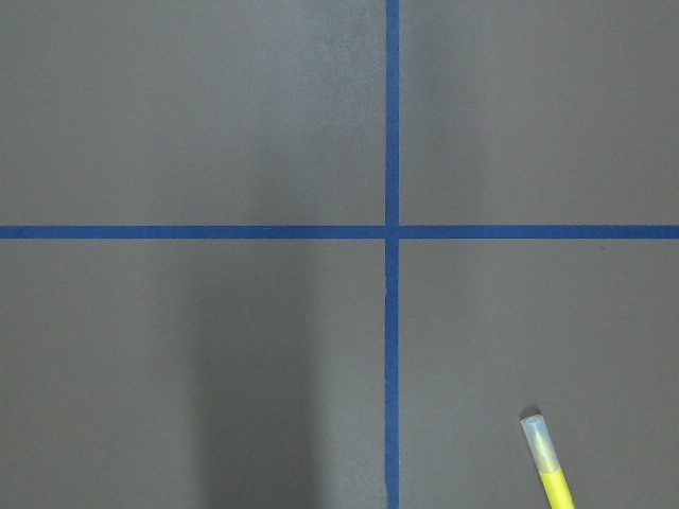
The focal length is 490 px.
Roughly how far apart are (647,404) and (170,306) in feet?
1.166

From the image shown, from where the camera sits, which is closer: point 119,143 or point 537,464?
point 537,464

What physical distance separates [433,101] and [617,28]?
0.487 feet

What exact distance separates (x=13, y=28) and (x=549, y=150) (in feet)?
1.394

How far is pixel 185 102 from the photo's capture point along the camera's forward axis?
0.374 metres

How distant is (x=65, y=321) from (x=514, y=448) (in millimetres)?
345

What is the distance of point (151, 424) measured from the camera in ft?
1.189

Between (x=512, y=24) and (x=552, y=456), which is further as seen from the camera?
(x=512, y=24)

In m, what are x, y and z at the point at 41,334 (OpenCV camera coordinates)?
(-0.225, 0.062, 0.368)

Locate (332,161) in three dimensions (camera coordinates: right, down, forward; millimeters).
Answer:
(-5, -68, 367)

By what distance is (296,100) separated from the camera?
1.217ft

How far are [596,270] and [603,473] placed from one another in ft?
0.477

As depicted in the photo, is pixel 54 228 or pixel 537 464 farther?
pixel 54 228

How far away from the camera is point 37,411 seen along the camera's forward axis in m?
0.366

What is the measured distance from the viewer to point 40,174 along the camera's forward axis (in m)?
0.375

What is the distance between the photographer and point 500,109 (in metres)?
0.365

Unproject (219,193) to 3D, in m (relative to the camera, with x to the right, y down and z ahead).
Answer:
(-0.091, -0.045, 0.369)

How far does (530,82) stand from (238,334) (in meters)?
0.288

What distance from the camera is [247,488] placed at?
35.8 centimetres

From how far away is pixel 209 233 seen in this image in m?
0.367

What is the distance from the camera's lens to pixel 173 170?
0.372m
